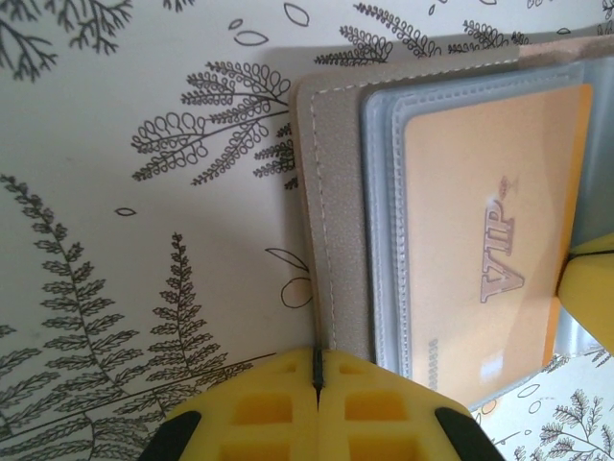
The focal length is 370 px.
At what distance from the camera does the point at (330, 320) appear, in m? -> around 0.09 m
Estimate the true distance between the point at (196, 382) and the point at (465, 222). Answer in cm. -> around 7 cm
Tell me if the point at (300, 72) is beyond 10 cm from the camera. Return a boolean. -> false
